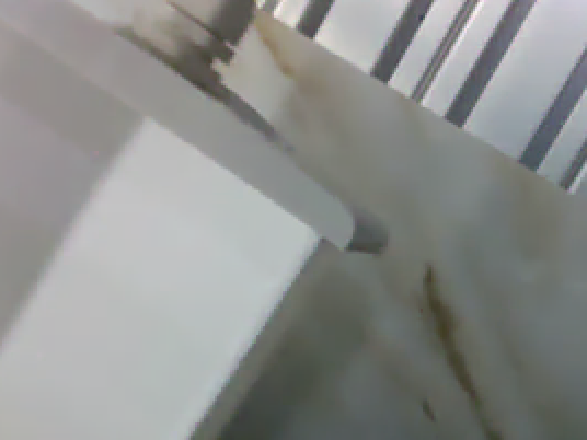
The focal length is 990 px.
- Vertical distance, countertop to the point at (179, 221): 10.7 centimeters.
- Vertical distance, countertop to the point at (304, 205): 18.5 centimeters.
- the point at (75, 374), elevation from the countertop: 10.7 centimeters.
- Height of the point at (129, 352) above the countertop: 10.8 centimeters.
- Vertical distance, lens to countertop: 46.1 centimeters.
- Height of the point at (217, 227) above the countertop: 10.8 centimeters.
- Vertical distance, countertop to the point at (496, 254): 0.0 centimeters.
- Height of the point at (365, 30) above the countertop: 0.0 centimeters.
